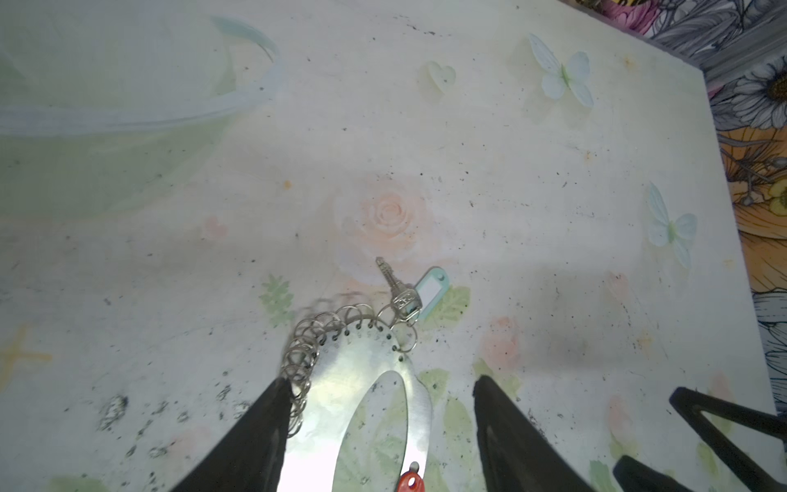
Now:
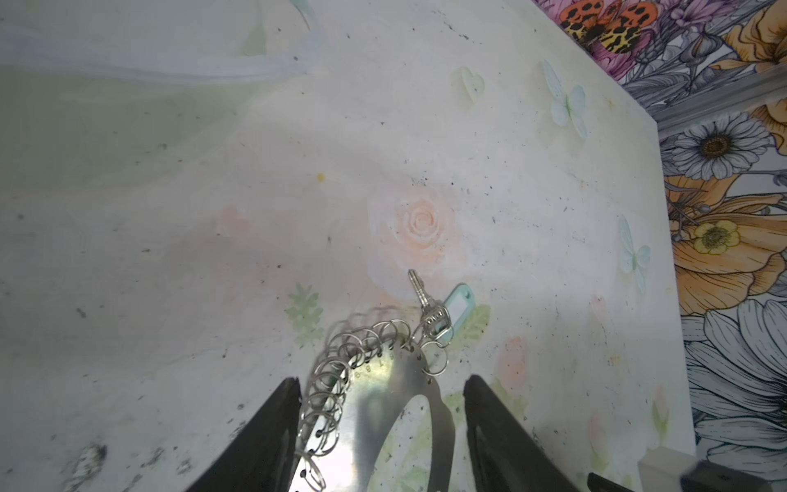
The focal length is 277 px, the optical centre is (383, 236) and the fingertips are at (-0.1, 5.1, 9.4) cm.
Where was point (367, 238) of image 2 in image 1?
[333, 232]
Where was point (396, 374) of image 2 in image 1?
[364, 351]
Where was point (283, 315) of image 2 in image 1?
[257, 300]
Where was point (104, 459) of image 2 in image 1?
[126, 406]
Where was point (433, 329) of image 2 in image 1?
[404, 311]
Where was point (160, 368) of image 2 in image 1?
[162, 342]
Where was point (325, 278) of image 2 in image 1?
[294, 268]
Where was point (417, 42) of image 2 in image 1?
[379, 50]
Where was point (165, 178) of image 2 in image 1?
[161, 200]
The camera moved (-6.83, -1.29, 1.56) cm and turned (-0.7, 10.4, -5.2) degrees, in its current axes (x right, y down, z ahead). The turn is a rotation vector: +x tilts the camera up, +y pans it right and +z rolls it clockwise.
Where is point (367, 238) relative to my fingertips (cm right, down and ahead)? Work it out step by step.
Match in image 1: (333, 232)
Lens distortion: small
Without the rotation = (333, 232) rotated by (0.7, -10.4, 5.2) degrees = (280, 221)
Shift in x = 280 − 367 = -87 px
Pixels from centre = 280 − 383 = -103 px
Depth = (focal length × move right − pixels from centre × move ahead) / shift = (277 × (-6.83) − (-103) × 1.56) / (-87) = (-1891.91 − (-160.68)) / (-87) = -1731.23 / (-87) = 19.9 cm
Right of the camera = (x − centre x) × depth / focal length = (367 − 383) × 19.9 / 277 = -1.1 cm
Down from the camera = (y − centre y) × depth / focal length = (238 − 236) × 19.9 / 277 = 0.1 cm
Offset = (right, down, depth) − fingertips = (-1.1, 0.1, 19.9) − (-0.1, 5.1, 9.4) = (-1.0, -5.0, 10.5) cm
Would closing now pinch that exact spot? no
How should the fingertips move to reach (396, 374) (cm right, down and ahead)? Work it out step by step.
Match in image 1: (364, 351)
Lens distortion: small
Without the rotation = (364, 351) rotated by (0.7, -10.4, 5.2) degrees = (302, 346)
Shift in x = 302 − 396 = -94 px
Pixels from centre = 302 − 383 = -81 px
Depth = (focal length × move right − pixels from centre × move ahead) / shift = (277 × (-6.83) − (-81) × 1.56) / (-94) = (-1891.91 − (-126.36)) / (-94) = -1765.55 / (-94) = 18.8 cm
Right of the camera ≈ 0.8 cm
Down from the camera ≈ 8.7 cm
Offset = (right, down, depth) − fingertips = (0.8, 8.7, 18.8) − (-0.1, 5.1, 9.4) = (0.9, 3.6, 9.4) cm
Would closing now pinch that exact spot? no
